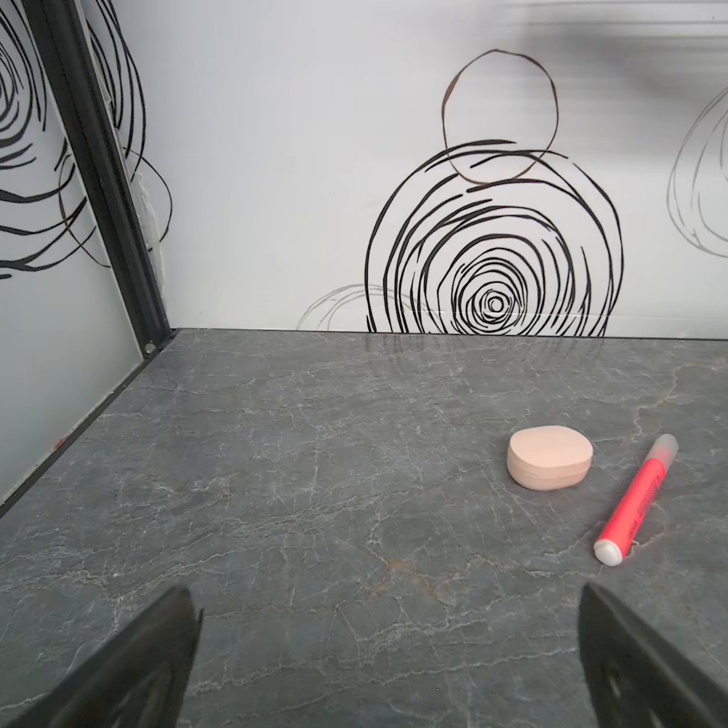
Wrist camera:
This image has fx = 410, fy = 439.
Q1. The red marker pen, left of the hand or right of it?
A1. Right for the red marker pen.

Q2. How far is the pink oval bar from the end of the gripper fingers (m)?
A2. roughly 0.217 metres

